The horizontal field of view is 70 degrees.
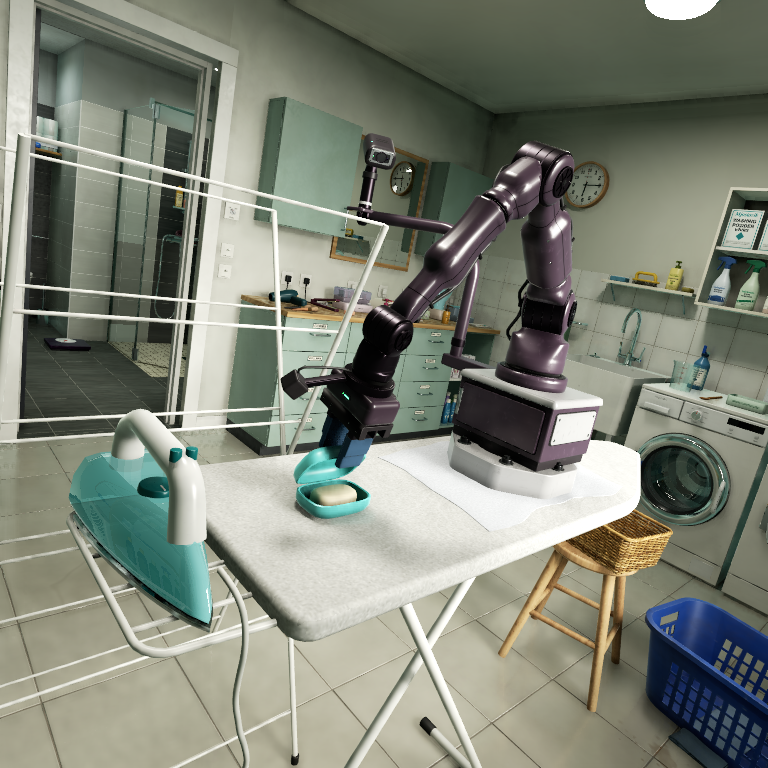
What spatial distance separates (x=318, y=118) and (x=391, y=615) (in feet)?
8.58

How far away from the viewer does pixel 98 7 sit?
2426mm

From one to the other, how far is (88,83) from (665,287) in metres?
4.65

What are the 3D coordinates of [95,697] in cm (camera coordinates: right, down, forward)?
(-74.6, 81.1, 141.1)

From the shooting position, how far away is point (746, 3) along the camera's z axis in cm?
216.5

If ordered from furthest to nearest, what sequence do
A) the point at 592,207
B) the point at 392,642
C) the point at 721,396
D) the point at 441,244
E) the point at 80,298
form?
1. the point at 80,298
2. the point at 592,207
3. the point at 721,396
4. the point at 392,642
5. the point at 441,244

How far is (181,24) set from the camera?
8.752 feet

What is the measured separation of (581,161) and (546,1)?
4.718 ft

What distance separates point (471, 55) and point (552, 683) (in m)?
3.24

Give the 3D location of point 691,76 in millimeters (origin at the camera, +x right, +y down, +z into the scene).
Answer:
(1643, -1643, 2916)

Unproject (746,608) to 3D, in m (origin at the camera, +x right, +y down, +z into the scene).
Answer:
(1.658, 1.027, 2.496)

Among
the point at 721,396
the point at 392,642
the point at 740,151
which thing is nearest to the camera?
the point at 392,642

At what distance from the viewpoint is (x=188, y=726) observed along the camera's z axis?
1381 mm

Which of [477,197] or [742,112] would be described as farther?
[742,112]

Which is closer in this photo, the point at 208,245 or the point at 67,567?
the point at 67,567

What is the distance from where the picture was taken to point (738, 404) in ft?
8.67

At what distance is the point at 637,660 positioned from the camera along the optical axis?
198.0 cm

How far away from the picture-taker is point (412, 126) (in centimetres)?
375.8

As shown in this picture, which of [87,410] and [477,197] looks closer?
[477,197]

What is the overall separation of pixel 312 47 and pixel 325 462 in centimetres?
313.2

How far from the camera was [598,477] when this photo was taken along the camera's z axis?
110.9 centimetres

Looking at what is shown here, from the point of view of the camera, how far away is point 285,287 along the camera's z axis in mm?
3473

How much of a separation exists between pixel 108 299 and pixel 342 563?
5.12 m
